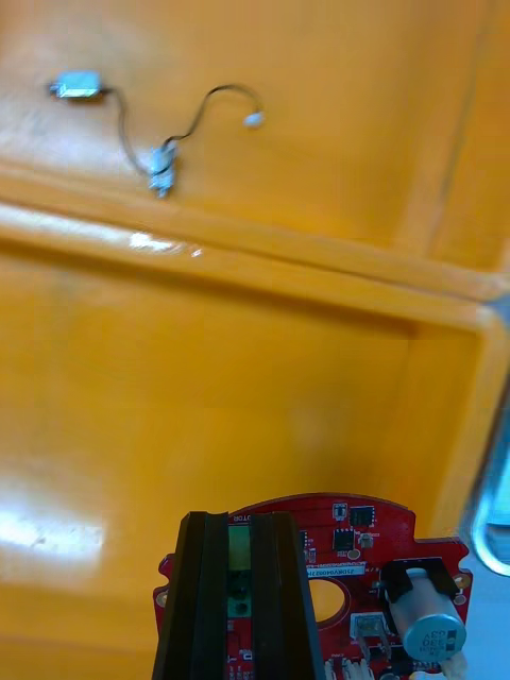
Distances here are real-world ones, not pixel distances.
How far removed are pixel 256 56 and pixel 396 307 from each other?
167 mm

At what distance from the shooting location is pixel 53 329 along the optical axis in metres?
0.256

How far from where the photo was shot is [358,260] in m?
0.199

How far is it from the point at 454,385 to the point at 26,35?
305 millimetres

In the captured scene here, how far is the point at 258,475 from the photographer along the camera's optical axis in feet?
0.919

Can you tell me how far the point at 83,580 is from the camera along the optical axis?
0.924 ft

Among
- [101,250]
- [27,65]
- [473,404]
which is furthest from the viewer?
[27,65]

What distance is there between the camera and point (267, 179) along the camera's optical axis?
25.2cm

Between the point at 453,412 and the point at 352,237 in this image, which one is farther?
the point at 352,237

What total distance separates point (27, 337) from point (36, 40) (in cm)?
16.9

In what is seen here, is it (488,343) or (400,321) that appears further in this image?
(400,321)

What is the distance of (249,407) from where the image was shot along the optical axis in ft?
0.893

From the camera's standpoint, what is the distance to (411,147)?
0.256 metres

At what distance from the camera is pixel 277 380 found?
0.271m

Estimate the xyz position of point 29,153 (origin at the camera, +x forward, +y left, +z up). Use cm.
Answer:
(24.0, 12.5, 10.2)

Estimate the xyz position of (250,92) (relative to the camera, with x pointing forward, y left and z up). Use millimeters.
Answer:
(244, -3, 139)

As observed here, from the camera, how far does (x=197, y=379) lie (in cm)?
26.7

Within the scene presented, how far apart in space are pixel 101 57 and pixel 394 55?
0.172 metres

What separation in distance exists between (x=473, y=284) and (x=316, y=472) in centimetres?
15.6

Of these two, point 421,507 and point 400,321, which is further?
point 400,321

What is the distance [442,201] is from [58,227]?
0.739ft

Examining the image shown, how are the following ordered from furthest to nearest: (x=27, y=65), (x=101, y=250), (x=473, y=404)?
(x=27, y=65), (x=473, y=404), (x=101, y=250)

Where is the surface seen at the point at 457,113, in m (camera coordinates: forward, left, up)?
(0.255, -0.131, 0.134)
